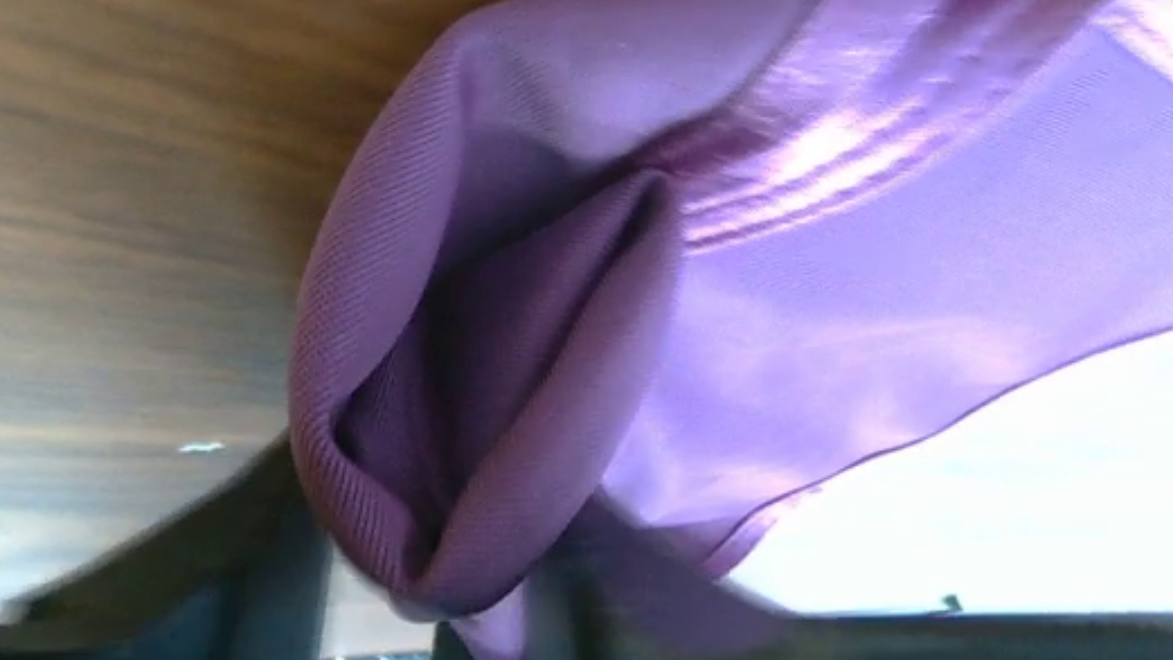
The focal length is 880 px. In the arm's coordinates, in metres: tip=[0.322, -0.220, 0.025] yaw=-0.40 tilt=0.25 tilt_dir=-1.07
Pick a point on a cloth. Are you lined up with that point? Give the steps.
Cloth: at (696, 233)
Spot straight below the gripper: (414, 372)
Offset right in the picture ~ 0.039 m
Offset up in the picture ~ 0.041 m
Picture right, in the arm's axes = (cos(yaw), sin(yaw)) = (cos(-0.40), sin(-0.40)) = (0.921, -0.389)
Picture up, in the arm's axes = (-sin(yaw), cos(yaw)) = (0.389, 0.921)
Move = offset right * picture right + offset up * picture up = 0.039 * (0.921, -0.389) + 0.041 * (0.389, 0.921) = (0.052, 0.023) m
Goal = tip + move = (0.322, -0.220) + (0.052, 0.023) = (0.374, -0.197) m
Distance to move = sqrt(0.052**2 + 0.023**2) = 0.057 m
Lined up (within 0.02 m)? 0.057 >= 0.02, so no
